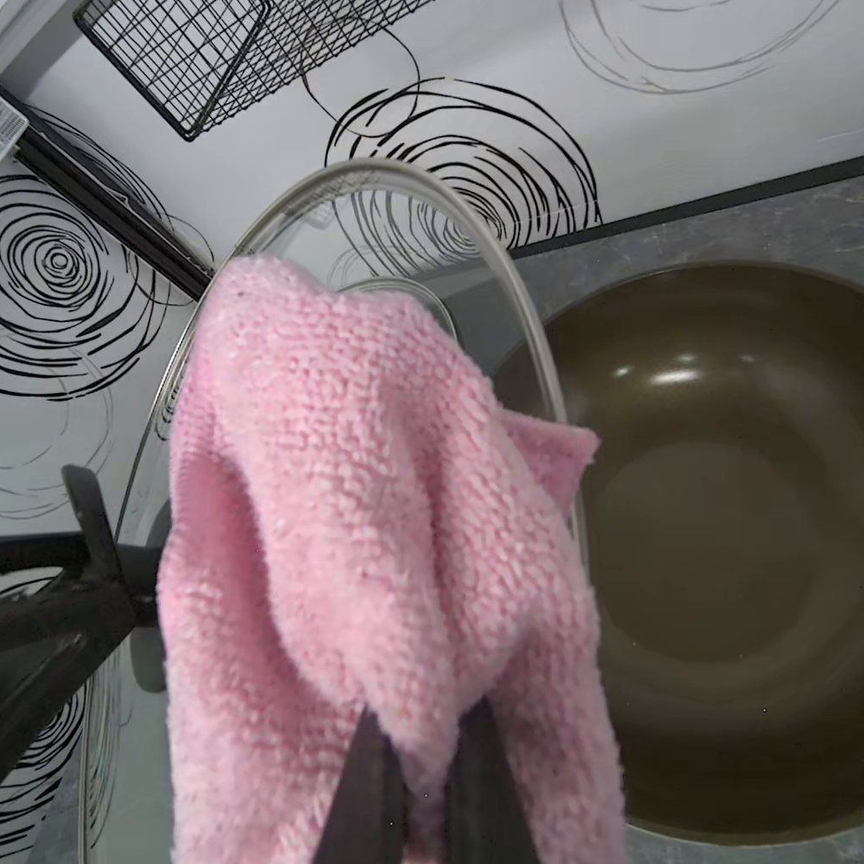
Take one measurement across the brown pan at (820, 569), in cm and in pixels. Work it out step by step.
Real span ≈ 26.9 cm
Opposite edges: (770, 264), (861, 822)
Span in the image = sqrt((861 - 770)^2 + (822 - 264)^2) = 565 px
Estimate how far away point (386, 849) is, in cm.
6.5
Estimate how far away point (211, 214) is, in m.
0.778
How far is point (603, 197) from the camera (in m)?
0.584
